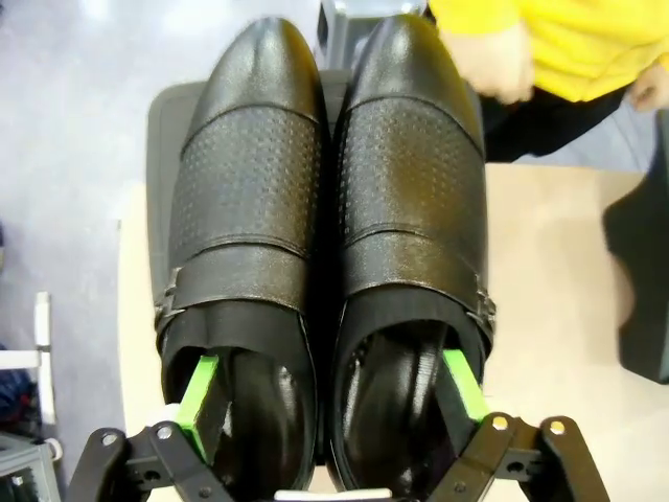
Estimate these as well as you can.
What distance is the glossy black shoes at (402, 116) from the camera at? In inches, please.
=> 5.9 inches
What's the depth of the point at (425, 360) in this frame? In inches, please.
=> 5.2 inches
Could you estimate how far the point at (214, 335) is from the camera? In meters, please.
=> 0.121 meters
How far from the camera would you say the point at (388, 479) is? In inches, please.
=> 5.0 inches
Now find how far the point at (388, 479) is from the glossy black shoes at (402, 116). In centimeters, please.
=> 14.7 centimeters
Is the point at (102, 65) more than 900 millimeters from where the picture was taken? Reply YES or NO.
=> YES
